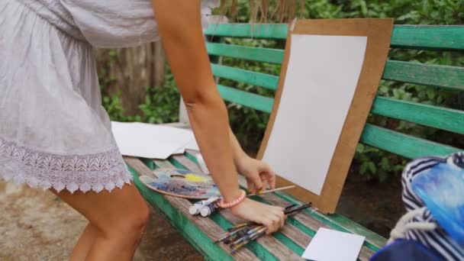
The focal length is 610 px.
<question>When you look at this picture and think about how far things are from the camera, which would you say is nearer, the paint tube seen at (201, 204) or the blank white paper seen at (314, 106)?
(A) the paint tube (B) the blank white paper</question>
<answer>A</answer>
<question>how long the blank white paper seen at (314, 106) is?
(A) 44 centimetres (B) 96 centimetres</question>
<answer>A</answer>
